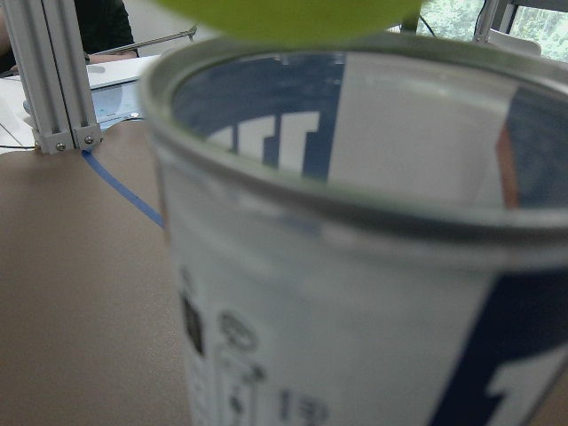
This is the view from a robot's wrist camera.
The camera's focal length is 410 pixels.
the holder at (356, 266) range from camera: 8.5 cm
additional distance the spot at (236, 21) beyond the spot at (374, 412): 3.7 cm
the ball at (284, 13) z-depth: 15.9 cm
